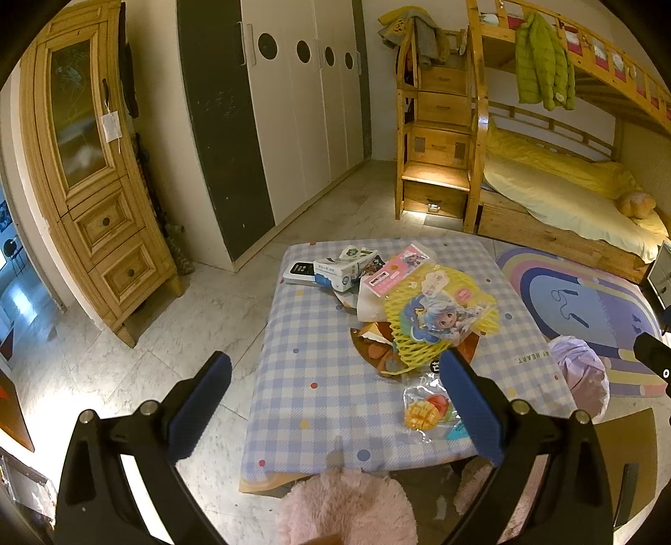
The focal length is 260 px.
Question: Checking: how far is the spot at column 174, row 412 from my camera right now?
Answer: Approximately 6.3 centimetres.

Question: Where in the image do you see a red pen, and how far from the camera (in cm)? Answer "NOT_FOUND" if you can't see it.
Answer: NOT_FOUND

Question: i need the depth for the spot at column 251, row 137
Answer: Around 106.5 centimetres.

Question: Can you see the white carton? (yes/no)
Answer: yes

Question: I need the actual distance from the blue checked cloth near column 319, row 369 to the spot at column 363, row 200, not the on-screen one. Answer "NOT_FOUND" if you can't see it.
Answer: The distance is about 164.7 centimetres.

